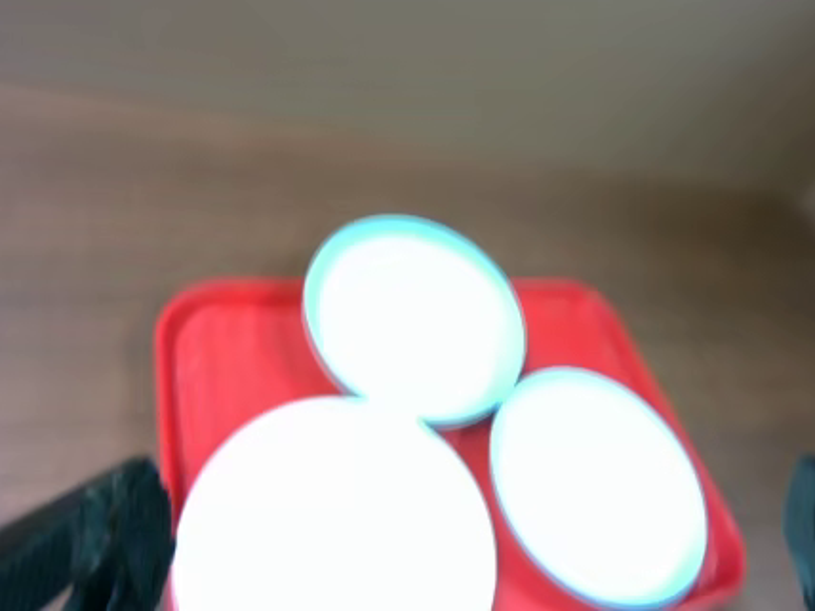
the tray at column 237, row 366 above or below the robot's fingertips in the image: above
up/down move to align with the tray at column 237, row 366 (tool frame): 6.9 inches down
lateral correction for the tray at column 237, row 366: 6.5 inches to the left
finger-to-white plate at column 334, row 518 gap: 12.8 inches
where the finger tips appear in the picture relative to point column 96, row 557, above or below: above
